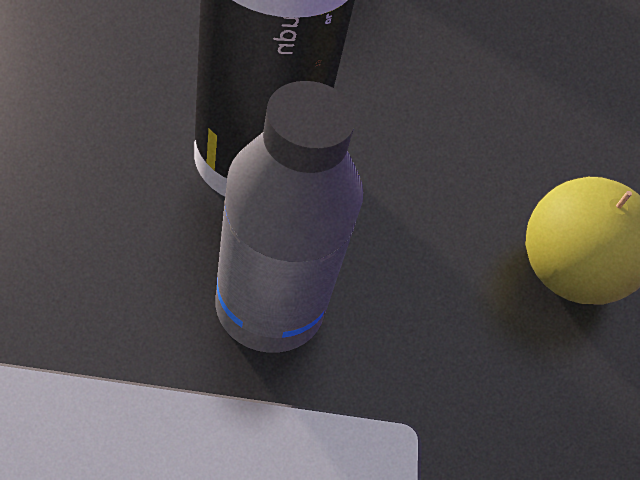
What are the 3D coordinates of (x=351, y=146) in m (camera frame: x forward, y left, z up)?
(0.438, -0.017, 0.051)

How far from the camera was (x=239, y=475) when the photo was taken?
0.318m

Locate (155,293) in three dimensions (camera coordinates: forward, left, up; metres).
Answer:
(0.370, 0.076, -0.025)

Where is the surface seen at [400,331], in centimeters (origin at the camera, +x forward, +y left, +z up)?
(37.9, -3.8, -4.3)

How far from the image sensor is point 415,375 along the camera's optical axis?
367 millimetres

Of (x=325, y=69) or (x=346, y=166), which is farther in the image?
(x=325, y=69)

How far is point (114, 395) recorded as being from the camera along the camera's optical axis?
0.328 metres

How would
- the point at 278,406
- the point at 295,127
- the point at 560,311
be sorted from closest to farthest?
1. the point at 295,127
2. the point at 278,406
3. the point at 560,311

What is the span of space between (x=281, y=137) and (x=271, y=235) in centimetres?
4.1

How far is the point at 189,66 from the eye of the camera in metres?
0.452

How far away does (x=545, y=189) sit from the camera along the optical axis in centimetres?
44.2

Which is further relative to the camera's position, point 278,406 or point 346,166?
point 278,406

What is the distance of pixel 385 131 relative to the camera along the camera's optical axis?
17.62 inches

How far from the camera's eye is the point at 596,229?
362 millimetres

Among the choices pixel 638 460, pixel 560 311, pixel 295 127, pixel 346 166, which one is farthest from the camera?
pixel 560 311

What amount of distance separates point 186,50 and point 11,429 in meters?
0.236

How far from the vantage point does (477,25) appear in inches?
20.09

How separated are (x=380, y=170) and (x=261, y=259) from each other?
0.148 m

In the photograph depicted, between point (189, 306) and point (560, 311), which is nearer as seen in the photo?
point (189, 306)

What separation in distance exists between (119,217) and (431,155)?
17.1 cm

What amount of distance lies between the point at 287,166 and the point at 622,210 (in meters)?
0.176

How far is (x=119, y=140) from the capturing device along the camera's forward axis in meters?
0.415

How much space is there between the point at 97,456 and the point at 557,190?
0.238 meters
